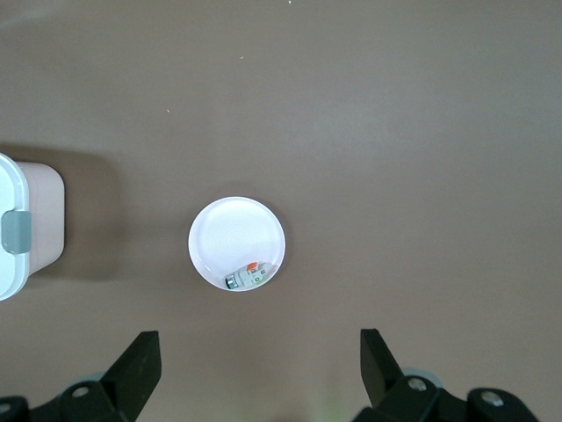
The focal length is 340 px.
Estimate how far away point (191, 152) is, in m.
0.642
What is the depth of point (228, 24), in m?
0.608
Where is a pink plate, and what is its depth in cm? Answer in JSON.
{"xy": [228, 234], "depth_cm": 65.5}
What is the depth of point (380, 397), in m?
0.118
